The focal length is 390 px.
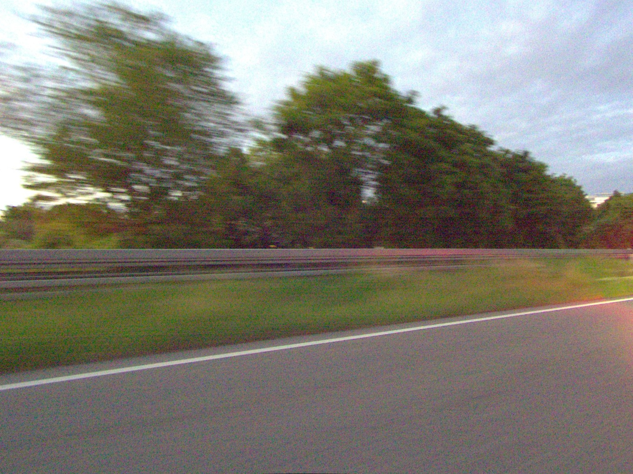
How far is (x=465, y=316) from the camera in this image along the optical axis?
7393 millimetres

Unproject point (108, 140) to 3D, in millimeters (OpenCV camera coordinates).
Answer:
(-7868, -3528, 14579)

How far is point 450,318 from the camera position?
7168 millimetres

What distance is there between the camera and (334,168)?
25463 mm

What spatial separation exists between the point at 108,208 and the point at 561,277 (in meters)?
21.7

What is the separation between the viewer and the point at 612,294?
1085 cm

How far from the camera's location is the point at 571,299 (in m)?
9.77

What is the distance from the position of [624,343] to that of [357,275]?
201 inches

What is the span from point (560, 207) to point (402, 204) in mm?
20558

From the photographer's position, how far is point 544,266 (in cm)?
1226

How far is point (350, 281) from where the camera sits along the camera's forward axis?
29.4 feet

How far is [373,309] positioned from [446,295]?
1946 mm

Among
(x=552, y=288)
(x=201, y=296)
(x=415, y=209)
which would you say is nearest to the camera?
(x=201, y=296)

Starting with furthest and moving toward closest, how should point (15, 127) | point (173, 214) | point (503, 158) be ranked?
point (503, 158), point (173, 214), point (15, 127)

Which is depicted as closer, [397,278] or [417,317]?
[417,317]

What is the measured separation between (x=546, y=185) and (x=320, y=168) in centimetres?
1941

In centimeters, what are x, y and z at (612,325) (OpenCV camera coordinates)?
(515, 149, 690)

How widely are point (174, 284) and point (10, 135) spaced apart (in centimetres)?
1391

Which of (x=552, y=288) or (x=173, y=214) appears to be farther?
(x=173, y=214)

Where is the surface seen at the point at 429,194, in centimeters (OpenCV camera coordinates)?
(754, -273, 2630)

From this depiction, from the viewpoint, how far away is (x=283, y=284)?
7764mm

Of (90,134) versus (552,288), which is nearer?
(552,288)

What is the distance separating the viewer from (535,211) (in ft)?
106
